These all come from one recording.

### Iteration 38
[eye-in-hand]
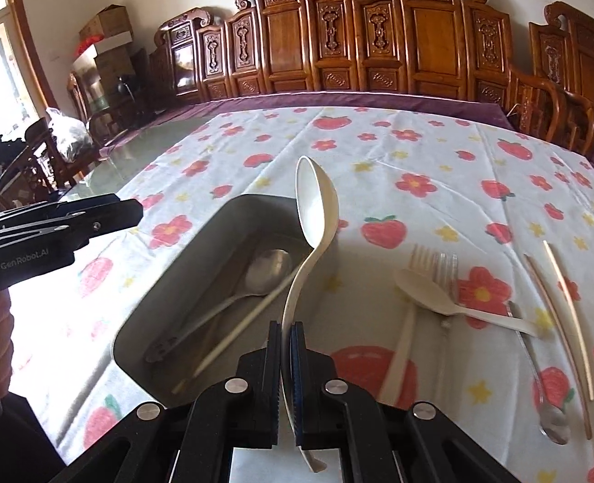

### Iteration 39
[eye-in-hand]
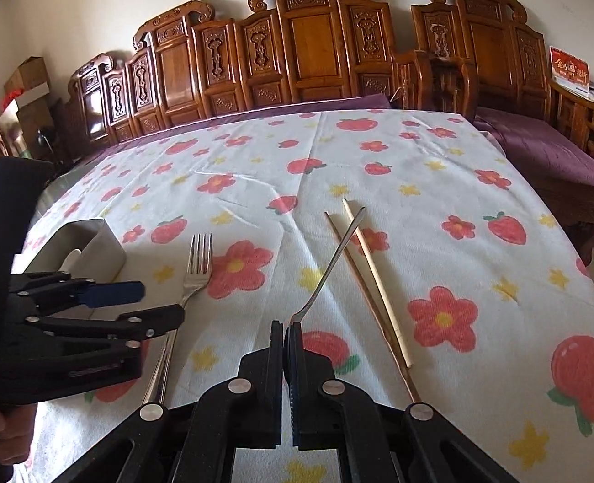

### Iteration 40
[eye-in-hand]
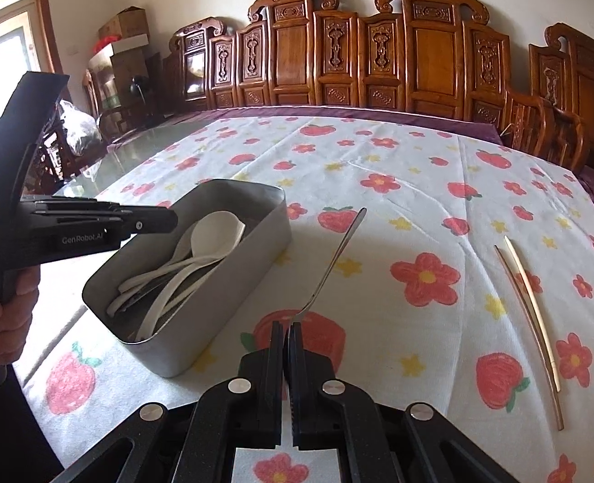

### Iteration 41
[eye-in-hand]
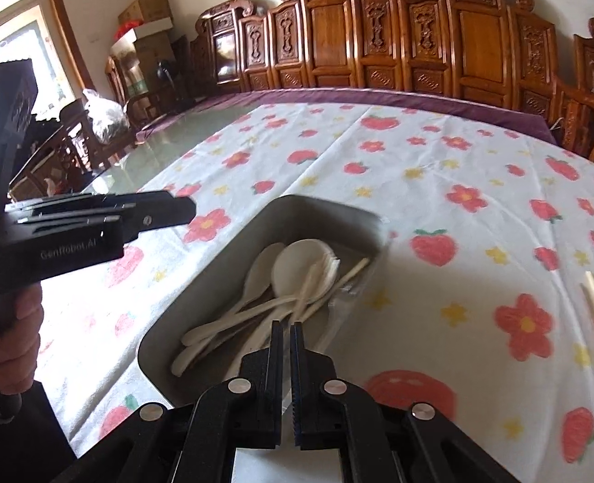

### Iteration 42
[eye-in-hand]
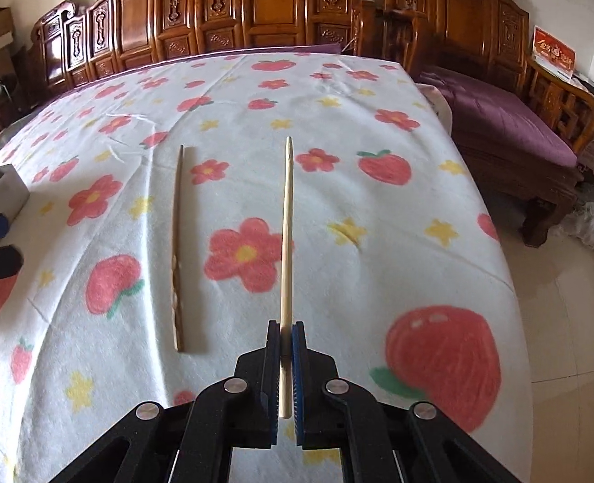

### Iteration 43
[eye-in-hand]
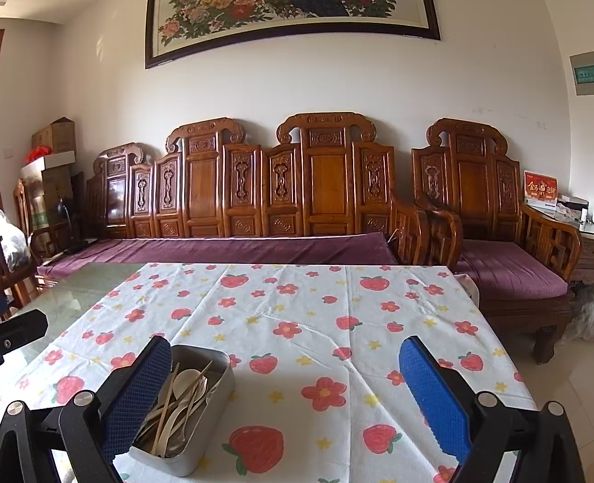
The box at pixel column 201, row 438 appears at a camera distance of twenty-seven centimetres.
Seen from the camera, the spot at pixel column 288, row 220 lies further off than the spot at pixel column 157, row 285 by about seventy-two centimetres.
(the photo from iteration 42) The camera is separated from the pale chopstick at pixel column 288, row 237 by fifteen centimetres.
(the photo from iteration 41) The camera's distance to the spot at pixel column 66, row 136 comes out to eighty-eight centimetres.
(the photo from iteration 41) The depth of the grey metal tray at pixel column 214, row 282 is twenty-three centimetres.
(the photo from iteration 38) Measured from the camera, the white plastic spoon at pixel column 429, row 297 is twenty-two centimetres away.
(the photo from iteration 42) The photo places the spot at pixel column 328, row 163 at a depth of twenty-four centimetres.
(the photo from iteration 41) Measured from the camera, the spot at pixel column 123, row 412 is eighteen centimetres away.
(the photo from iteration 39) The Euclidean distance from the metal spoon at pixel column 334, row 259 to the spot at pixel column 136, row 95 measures one hundred sixty-three centimetres.
